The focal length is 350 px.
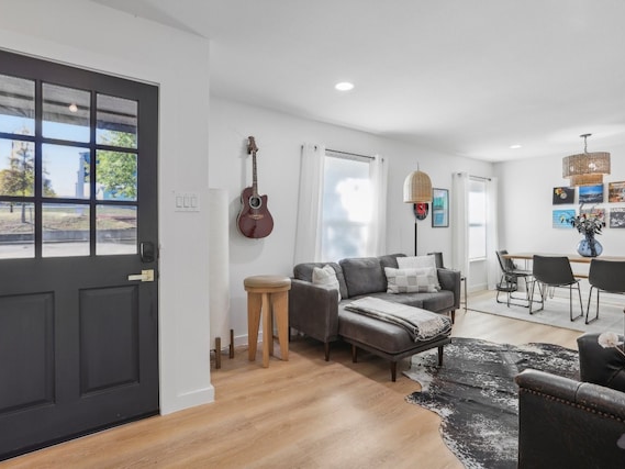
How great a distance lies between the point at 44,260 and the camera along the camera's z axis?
193 cm

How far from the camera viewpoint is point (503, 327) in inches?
165

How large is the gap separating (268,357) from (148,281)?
1377 mm

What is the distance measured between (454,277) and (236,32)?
3649 millimetres

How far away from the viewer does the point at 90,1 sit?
203 centimetres

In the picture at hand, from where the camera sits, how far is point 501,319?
15.1 feet

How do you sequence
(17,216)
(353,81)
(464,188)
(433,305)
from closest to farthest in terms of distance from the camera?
(17,216) → (353,81) → (433,305) → (464,188)

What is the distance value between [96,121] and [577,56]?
342 cm

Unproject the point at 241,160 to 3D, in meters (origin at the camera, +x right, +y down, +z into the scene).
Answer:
(-0.75, -0.78, 3.71)

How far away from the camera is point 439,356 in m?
3.03

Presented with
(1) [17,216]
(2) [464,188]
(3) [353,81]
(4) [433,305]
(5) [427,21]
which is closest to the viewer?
(1) [17,216]

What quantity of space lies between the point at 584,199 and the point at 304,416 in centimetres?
606

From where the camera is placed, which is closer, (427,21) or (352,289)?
(427,21)

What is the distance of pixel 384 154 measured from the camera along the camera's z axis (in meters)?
5.09

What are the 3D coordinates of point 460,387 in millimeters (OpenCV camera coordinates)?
(1123, 1155, 2636)

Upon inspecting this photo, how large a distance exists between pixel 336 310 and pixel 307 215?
4.14 feet

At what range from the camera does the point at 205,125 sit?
2442 mm

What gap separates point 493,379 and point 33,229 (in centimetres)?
329

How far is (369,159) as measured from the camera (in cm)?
478

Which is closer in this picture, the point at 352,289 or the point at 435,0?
the point at 435,0

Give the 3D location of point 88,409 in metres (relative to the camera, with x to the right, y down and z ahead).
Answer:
(-1.31, 1.02, 2.05)

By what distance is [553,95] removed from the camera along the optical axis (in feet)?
11.2

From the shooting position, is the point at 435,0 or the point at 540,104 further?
the point at 540,104
